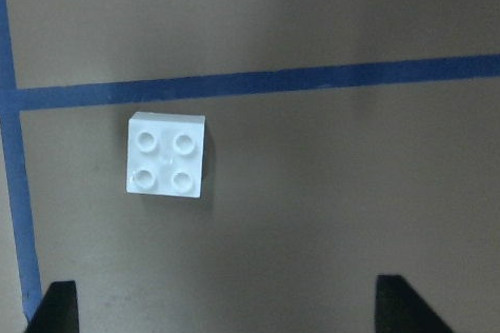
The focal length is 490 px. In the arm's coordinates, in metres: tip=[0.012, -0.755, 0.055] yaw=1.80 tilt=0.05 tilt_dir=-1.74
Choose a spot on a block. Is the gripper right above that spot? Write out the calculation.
Block: at (164, 164)
Where the gripper would land: (219, 222)
Gap right in the picture ≈ -0.023 m
Gap up in the picture ≈ 0.032 m
Picture right, in the arm's axes = (cos(yaw), sin(yaw)) = (cos(1.80), sin(1.80)) = (-0.227, 0.974)
Picture up, in the arm's axes = (-sin(yaw), cos(yaw)) = (-0.974, -0.227)
Move = gap right × picture right + gap up × picture up = -0.023 × (-0.227, 0.974) + 0.032 × (-0.974, -0.227) = (-0.026, -0.030) m
Target = tip + move = (0.012, -0.755) + (-0.026, -0.030) = (-0.014, -0.785) m
Length of the move = √((-0.026)² + (-0.030)²) = 0.040 m
Lined up (within 0.02 m)? 0.040 ≥ 0.02, so no
